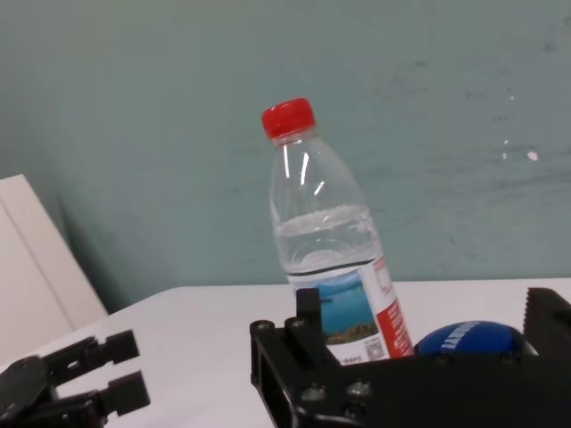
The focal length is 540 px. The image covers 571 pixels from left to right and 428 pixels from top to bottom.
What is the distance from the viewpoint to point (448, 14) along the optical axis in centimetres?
52.1

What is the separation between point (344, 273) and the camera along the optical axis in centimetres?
31.4

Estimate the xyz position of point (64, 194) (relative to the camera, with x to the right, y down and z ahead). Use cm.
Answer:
(-54.7, -6.4, 130.3)

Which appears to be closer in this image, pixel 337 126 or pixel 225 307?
pixel 337 126

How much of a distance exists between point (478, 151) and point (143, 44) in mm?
579

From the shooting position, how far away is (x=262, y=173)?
0.78 m

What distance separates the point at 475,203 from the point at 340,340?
31.3 centimetres

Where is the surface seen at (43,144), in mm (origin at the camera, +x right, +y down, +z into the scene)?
(-586, -182, 1277)

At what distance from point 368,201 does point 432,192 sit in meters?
0.09

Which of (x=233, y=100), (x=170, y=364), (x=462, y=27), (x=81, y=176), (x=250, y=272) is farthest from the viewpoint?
(x=81, y=176)

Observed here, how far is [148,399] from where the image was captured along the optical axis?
0.971ft

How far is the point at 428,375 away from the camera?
0.11m

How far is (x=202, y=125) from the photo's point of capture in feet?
2.76

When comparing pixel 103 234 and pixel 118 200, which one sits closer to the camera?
pixel 118 200

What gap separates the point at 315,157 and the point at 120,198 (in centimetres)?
86.6

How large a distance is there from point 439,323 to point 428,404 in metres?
0.43

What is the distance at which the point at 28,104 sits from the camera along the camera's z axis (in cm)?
124.4

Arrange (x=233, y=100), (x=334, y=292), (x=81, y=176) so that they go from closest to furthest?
1. (x=334, y=292)
2. (x=233, y=100)
3. (x=81, y=176)

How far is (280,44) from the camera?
2.223 ft

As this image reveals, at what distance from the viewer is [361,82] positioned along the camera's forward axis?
61.4cm

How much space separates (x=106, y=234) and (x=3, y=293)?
0.24m

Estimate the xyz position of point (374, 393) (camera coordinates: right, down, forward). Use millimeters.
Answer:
(16, 34, 106)

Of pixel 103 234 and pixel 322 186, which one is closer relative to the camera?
pixel 322 186
